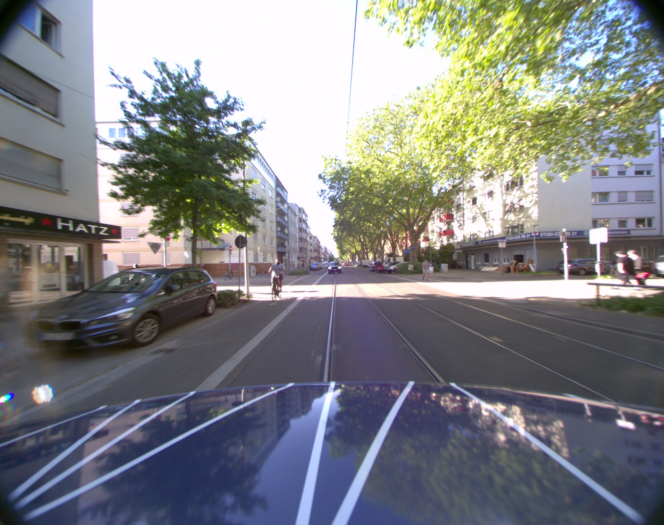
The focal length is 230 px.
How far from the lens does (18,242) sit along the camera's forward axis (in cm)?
788

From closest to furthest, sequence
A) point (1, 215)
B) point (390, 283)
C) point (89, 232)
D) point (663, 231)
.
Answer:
point (1, 215) → point (89, 232) → point (390, 283) → point (663, 231)

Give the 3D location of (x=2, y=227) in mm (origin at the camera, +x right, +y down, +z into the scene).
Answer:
(-10304, -1174, 7266)

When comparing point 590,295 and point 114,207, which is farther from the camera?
point 114,207

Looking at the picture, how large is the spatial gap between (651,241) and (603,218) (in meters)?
5.27

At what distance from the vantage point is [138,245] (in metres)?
25.7

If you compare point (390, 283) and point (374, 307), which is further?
point (390, 283)

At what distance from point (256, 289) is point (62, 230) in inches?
361

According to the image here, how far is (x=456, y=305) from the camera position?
8.75 meters

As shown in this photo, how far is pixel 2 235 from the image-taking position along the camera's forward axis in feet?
23.6

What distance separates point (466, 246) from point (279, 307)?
3500 centimetres

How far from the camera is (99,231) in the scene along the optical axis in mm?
10127

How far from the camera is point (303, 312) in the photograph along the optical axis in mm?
8142

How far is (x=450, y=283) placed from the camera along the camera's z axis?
16.9 metres

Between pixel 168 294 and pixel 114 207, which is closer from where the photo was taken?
pixel 168 294

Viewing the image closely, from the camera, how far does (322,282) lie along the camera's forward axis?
19.8 metres

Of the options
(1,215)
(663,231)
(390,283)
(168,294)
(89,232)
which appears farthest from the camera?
(663,231)

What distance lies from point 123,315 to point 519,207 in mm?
35307

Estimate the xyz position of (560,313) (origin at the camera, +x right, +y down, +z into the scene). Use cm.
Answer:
(727, 154, 745)

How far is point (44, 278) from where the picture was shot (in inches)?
347

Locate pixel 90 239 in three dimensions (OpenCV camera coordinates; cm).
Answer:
(-1023, -108, 981)

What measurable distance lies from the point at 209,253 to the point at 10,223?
2182cm

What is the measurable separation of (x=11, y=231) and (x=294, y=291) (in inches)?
419
